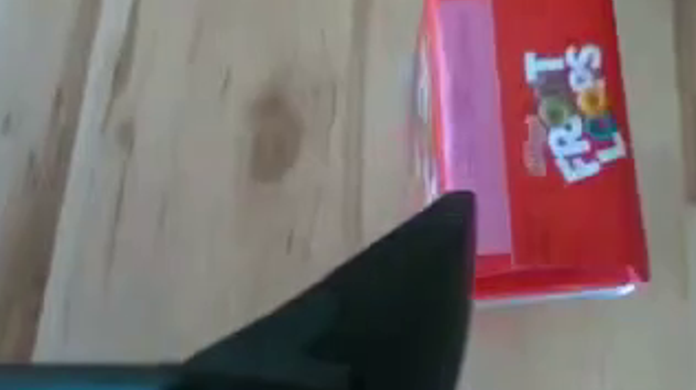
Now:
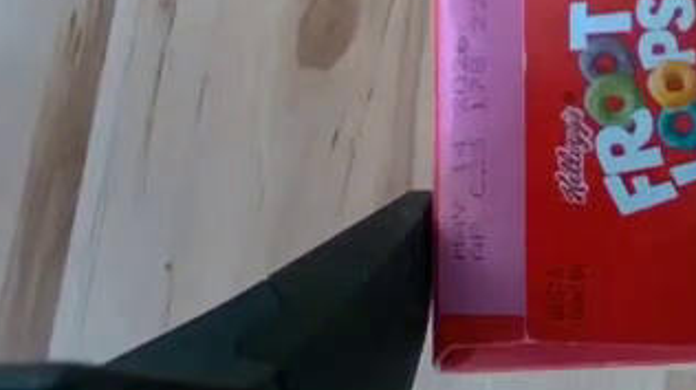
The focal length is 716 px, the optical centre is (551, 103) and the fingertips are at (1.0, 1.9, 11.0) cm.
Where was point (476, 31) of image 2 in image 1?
[464, 73]
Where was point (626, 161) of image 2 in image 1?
[568, 149]
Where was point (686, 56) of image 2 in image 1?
[598, 83]
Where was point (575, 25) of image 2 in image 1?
[529, 66]
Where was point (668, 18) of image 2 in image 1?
[585, 61]
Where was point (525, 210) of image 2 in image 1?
[506, 182]
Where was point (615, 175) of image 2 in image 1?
[562, 157]
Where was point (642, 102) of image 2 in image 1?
[574, 112]
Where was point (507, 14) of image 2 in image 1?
[484, 61]
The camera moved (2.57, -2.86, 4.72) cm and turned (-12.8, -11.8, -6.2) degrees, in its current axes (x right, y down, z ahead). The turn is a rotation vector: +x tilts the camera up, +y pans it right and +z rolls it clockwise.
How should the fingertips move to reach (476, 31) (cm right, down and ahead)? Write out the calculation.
Same point in image 1: (464, 73)
Lens distortion: small
Without the rotation = (464, 73) rotated by (12.8, 11.8, 6.2) degrees = (625, -93)
Shift in x = 625 − 476 = 149 px
Pixels from centre = 625 − 551 = 74 px
Depth = (focal length × move right − pixels from centre × move ahead) / shift = (716 × 2.57 − 74 × 4.72) / 149 = (1840.12 − 349.28) / 149 = 1490.84 / 149 = 10.0 cm
Right of the camera = (x − centre x) × depth / focal length = (476 − 551) × 10.0 / 716 = -1.0 cm
Down from the camera = (y − centre y) × depth / focal length = (31 − 103) × 10.0 / 716 = -1.0 cm
Offset = (right, down, depth) − fingertips = (-1.0, -1.0, 10.0) − (1.0, 1.9, 11.0) = (-2.0, -2.9, -1.0) cm
If I closed now, would that point be between the fingertips? no
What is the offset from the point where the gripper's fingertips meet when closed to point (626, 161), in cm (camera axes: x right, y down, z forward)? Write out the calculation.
Same point in image 1: (568, 149)
Lens distortion: small
Without the rotation = (568, 149) rotated by (12.8, 11.8, 6.2) degrees = (723, -3)
Shift in y = -3 − 161 = -164 px
Pixels from centre = -3 − 103 = -106 px
Depth = (focal length × move down − pixels from centre × move ahead) / shift = (716 × (-2.86) − (-106) × 4.72) / (-164) = (-2047.76 − (-500.32)) / (-164) = -1547.44 / (-164) = 9.4 cm
Right of the camera = (x − centre x) × depth / focal length = (626 − 551) × 9.4 / 716 = 1.0 cm
Down from the camera = (y − centre y) × depth / focal length = (161 − 103) × 9.4 / 716 = 0.8 cm
Offset = (right, down, depth) − fingertips = (1.0, 0.8, 9.4) − (1.0, 1.9, 11.0) = (0.0, -1.1, -1.6) cm
If I closed now, would that point be between the fingertips? maybe
